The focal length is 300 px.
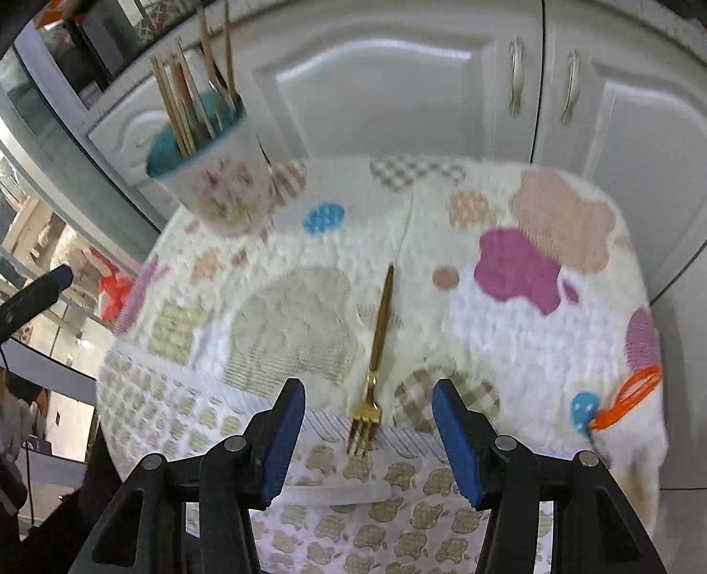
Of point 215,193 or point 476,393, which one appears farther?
point 215,193

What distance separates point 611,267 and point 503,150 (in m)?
0.244

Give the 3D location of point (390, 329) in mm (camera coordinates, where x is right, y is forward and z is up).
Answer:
(27, 208, -30)

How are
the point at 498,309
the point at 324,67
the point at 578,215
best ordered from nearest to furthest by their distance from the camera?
1. the point at 498,309
2. the point at 578,215
3. the point at 324,67

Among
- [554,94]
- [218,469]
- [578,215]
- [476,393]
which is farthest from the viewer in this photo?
[554,94]

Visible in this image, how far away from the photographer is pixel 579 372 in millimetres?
153

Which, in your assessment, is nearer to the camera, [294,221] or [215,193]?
[215,193]

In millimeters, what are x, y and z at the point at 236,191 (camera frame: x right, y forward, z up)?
(-114, 262, 95)

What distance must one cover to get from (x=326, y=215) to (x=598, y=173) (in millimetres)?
401

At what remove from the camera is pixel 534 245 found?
213mm

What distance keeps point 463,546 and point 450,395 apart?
0.122 meters

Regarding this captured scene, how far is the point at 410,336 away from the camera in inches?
7.93

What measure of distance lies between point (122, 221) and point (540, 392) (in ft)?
3.163

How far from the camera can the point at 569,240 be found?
206 millimetres

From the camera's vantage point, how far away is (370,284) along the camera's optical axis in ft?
0.761

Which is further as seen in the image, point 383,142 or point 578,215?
point 383,142

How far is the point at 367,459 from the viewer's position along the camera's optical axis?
165 millimetres

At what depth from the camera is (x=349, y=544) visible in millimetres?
134

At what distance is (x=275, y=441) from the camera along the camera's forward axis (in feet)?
0.252

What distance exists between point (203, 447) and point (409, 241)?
0.805ft

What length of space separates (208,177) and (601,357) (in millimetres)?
352

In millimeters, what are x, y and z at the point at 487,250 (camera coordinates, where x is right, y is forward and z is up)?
(108, 222, 31)

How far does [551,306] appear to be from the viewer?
0.184m
